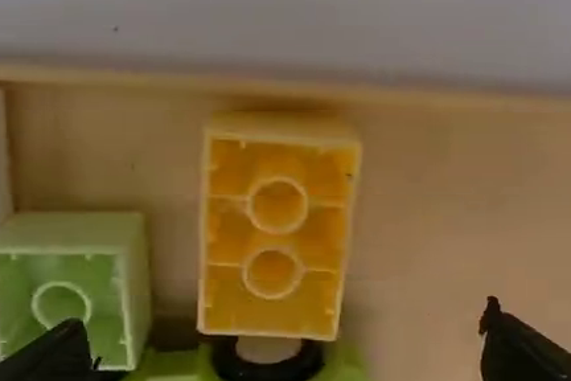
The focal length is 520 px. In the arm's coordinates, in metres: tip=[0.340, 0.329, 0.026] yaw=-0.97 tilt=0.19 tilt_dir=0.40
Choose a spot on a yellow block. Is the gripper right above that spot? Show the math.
Yellow block: pixel (280, 171)
Where the gripper would land: (283, 284)
Error right in the picture ≈ 0.000 m
Error up in the picture ≈ 0.027 m
Picture right, in the arm's axes = (cos(yaw), sin(yaw)) = (cos(-0.97), sin(-0.97)) = (0.565, -0.825)
Picture up, in the arm's axes = (-sin(yaw), cos(yaw)) = (0.825, 0.565)
Move = error right · picture right + error up · picture up = 0.000 · (0.565, -0.825) + 0.027 · (0.825, 0.565) = (0.022, 0.015) m
Target = tip + move = (0.340, 0.329) + (0.022, 0.015) = (0.362, 0.344) m
Distance to move = √(0.022² + 0.015²) = 0.027 m
Lined up (within 0.02 m)? 0.027 ≥ 0.02, so no
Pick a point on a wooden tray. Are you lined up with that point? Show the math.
Wooden tray: pixel (554, 205)
Where the gripper would land: (283, 284)
Error right in the picture ≈ 0.072 m
Error up in the picture ≈ 0.010 m
Picture right, in the arm's axes = (cos(yaw), sin(yaw)) = (cos(-0.97), sin(-0.97)) = (0.565, -0.825)
Picture up, in the arm's axes = (-sin(yaw), cos(yaw)) = (0.825, 0.565)
Move = error right · picture right + error up · picture up = 0.072 · (0.565, -0.825) + 0.010 · (0.825, 0.565) = (0.049, -0.054) m
Target = tip + move = (0.340, 0.329) + (0.049, -0.054) = (0.389, 0.275) m
Distance to move = √(0.049² + (-0.054)²) = 0.073 m
Lined up (within 0.02 m)? 0.073 ≥ 0.02, so no
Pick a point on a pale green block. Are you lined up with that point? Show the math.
Pale green block: pixel (54, 265)
Where the gripper would land: (283, 284)
Error right in the picture ≈ -0.052 m
Error up in the picture ≈ 0.003 m
Picture right, in the arm's axes = (cos(yaw), sin(yaw)) = (cos(-0.97), sin(-0.97)) = (0.565, -0.825)
Picture up, in the arm's axes = (-sin(yaw), cos(yaw)) = (0.825, 0.565)
Move = error right · picture right + error up · picture up = -0.052 · (0.565, -0.825) + 0.003 · (0.825, 0.565) = (-0.027, 0.045) m
Target = tip + move = (0.340, 0.329) + (-0.027, 0.045) = (0.313, 0.374) m
Distance to move = √((-0.027)² + 0.045²) = 0.052 m
Lined up (within 0.02 m)? 0.052 ≥ 0.02, so no
